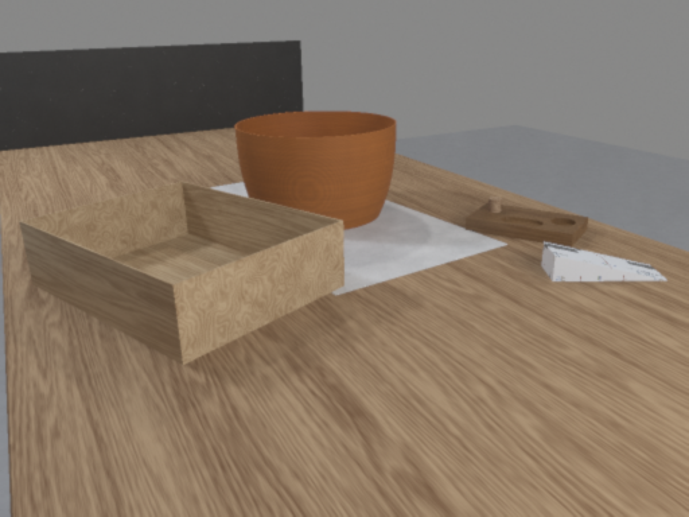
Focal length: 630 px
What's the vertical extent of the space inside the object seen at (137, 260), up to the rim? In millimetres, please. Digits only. 81
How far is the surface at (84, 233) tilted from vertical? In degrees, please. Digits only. 0
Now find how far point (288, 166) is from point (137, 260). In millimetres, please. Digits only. 247
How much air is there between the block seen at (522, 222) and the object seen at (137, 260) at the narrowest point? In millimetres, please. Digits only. 273
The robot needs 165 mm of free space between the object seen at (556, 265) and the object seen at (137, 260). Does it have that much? yep
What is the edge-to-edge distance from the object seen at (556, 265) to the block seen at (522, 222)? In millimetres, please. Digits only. 65
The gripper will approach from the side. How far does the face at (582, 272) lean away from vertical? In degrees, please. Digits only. 0
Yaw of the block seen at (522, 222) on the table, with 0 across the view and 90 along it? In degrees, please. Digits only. 33
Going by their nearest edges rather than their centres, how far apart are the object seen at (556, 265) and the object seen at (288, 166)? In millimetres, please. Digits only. 271
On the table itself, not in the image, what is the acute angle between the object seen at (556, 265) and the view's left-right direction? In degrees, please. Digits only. 1
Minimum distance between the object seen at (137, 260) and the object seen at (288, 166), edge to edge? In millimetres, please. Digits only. 79
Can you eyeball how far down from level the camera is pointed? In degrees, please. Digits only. 21
